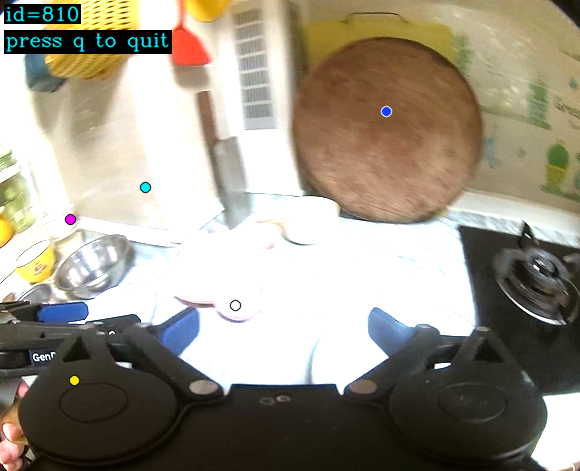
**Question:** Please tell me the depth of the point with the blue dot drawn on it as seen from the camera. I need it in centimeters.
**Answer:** 40.4 cm

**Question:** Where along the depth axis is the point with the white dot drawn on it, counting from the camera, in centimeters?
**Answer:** 35.6 cm

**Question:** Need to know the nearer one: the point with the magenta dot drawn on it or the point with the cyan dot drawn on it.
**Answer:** the point with the cyan dot drawn on it

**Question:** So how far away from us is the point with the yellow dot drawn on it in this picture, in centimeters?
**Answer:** 4.6 cm

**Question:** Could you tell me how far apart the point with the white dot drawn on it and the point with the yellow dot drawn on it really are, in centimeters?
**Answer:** 31.4 cm

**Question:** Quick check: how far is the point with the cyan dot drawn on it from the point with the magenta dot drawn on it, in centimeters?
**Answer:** 33.1 cm

